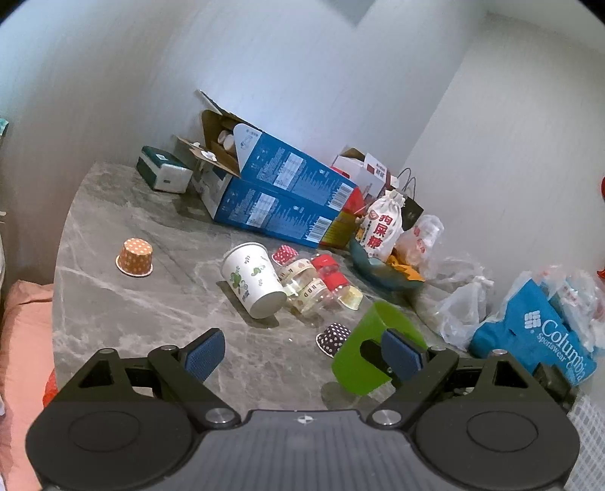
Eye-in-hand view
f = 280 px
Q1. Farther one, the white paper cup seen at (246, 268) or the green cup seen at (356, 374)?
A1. white paper cup

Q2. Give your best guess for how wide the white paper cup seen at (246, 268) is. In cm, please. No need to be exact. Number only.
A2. 6

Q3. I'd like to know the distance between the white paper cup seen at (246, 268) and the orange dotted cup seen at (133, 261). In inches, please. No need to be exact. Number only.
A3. 5

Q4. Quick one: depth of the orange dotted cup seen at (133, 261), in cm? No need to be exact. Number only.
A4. 28

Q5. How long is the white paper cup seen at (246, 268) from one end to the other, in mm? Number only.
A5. 96

